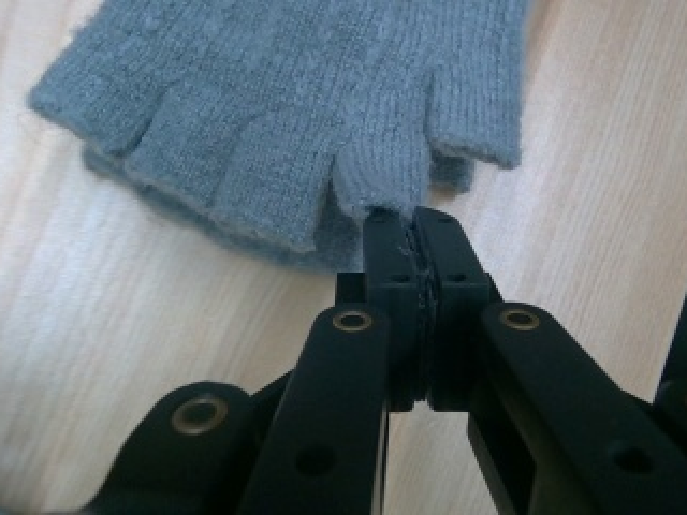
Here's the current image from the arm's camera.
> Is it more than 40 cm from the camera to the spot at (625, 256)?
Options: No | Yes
No
